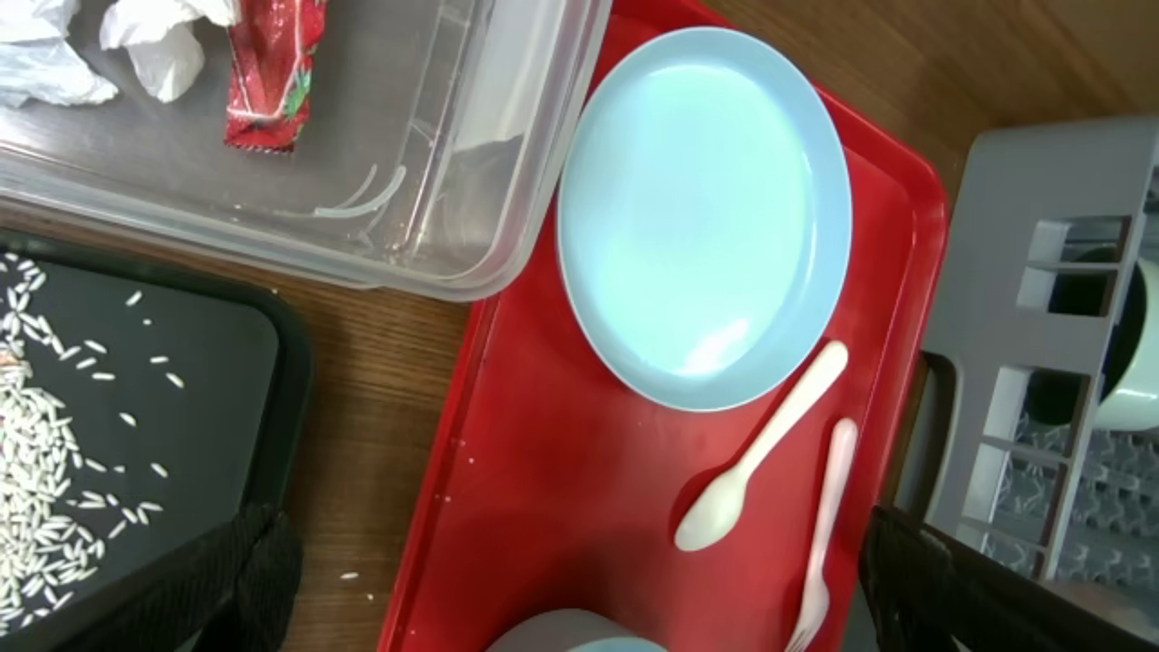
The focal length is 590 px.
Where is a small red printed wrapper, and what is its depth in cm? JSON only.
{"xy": [272, 82], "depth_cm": 19.6}
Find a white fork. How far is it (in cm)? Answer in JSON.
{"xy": [824, 526], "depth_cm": 37.2}
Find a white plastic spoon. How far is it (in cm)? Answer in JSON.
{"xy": [761, 451], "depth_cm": 33.7}
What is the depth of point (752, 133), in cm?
31.0
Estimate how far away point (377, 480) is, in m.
0.248
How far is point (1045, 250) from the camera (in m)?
0.365
